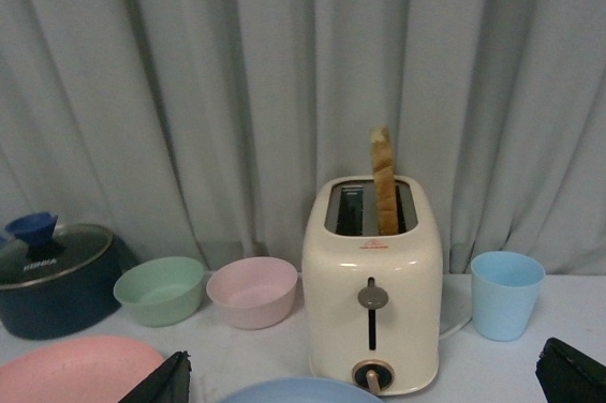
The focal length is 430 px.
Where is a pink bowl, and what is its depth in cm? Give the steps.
Pixel: (251, 290)
Edges: (207, 293), (294, 293)
Apparent size = 294 - 207 = 87 px
Physical size: about 11.4 cm
Distance from the camera = focal length * physical size / apparent size = 430 * 11.4 / 87 = 56.3 cm
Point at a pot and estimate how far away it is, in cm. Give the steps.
Pixel: (48, 280)
Edges: (18, 220), (92, 324)
Apparent size = sqrt((92 - 18)^2 + (324 - 220)^2) = 128 px
Physical size: about 16.3 cm
Distance from the camera = focal length * physical size / apparent size = 430 * 16.3 / 128 = 54.8 cm
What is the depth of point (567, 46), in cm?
41.5
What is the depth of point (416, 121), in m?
0.47
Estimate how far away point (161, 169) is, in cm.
55.8
